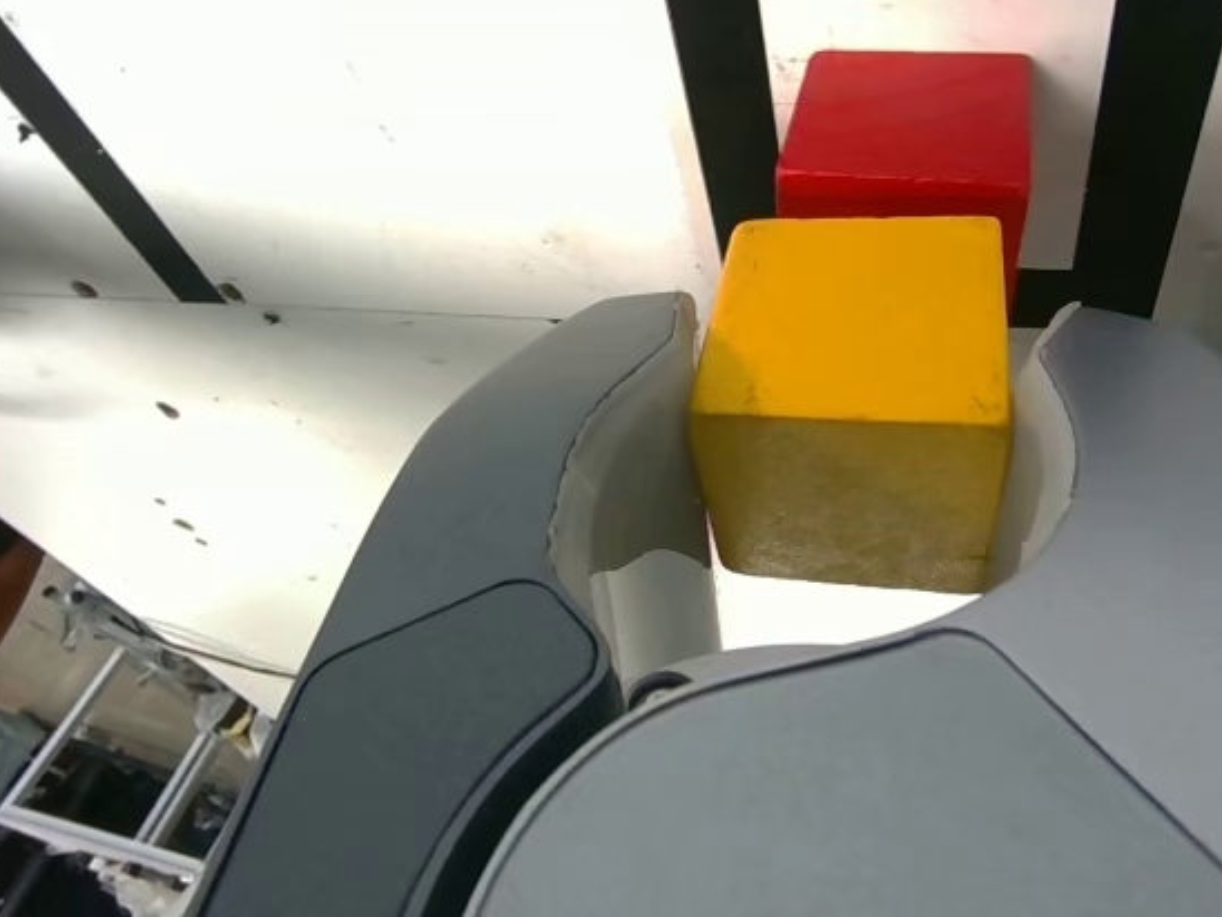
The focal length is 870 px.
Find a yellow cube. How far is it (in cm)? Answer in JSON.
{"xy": [850, 404], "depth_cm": 10.2}
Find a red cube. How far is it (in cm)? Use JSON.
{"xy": [902, 134], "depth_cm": 14.5}
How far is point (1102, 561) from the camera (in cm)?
6.6
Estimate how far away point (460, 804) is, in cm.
6.0
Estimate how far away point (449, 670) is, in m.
0.07
